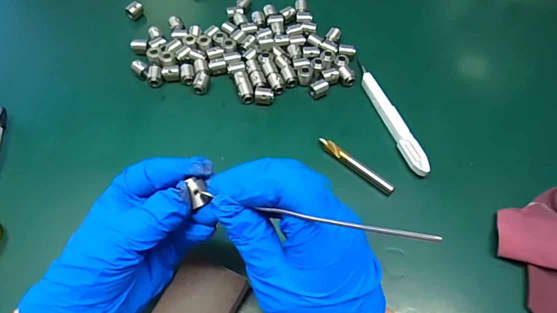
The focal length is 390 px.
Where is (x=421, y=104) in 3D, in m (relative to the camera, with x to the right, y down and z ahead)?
(0.227, -0.082, 0.625)

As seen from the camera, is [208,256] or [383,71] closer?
[208,256]

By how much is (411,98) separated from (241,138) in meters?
0.36

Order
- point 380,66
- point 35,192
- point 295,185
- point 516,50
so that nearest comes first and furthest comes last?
point 295,185 → point 35,192 → point 516,50 → point 380,66

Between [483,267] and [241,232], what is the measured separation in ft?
0.73

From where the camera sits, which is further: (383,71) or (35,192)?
(383,71)

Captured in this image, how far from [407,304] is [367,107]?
0.629ft

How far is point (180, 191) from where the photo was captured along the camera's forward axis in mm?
231

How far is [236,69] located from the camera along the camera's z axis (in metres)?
0.42

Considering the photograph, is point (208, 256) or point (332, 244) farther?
point (208, 256)

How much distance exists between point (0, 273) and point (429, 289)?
0.35 metres

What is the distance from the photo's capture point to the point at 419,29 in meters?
0.61

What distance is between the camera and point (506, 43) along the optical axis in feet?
1.83

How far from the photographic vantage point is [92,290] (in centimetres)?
23.5

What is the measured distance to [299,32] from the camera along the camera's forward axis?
44.4 centimetres

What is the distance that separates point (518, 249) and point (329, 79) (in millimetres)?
229

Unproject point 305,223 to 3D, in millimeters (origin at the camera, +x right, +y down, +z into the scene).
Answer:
(13, 32, 189)

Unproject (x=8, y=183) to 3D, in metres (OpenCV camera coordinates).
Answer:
(-0.244, 0.025, 0.357)

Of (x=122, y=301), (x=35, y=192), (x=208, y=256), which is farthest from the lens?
(x=35, y=192)

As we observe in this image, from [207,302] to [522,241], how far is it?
0.826 ft

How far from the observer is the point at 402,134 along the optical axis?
0.37 metres

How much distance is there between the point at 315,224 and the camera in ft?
0.62

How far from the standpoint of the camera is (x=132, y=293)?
0.857 ft
